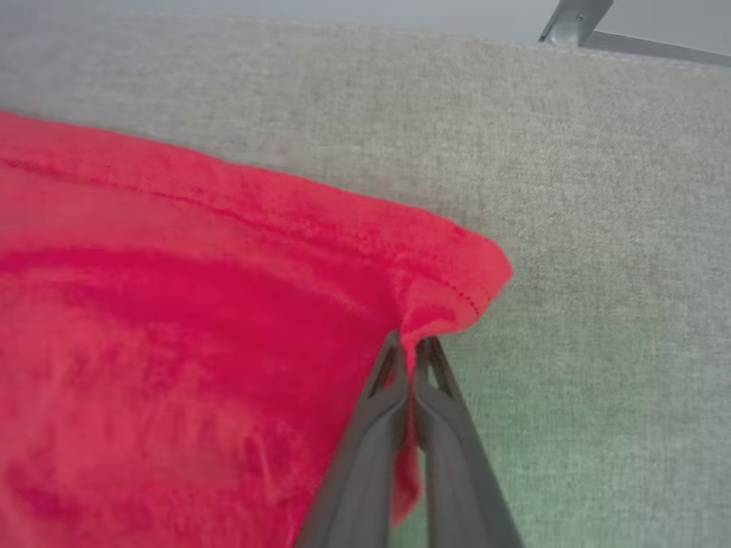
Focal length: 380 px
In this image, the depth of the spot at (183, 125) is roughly 13.2 cm.
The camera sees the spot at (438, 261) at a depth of 10.2 cm.
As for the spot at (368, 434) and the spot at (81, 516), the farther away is the spot at (81, 516).
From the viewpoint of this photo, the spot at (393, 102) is 13.0 cm away.
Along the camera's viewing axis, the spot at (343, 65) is 13.3 cm out.
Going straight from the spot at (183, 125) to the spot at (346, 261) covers 7.6 cm.
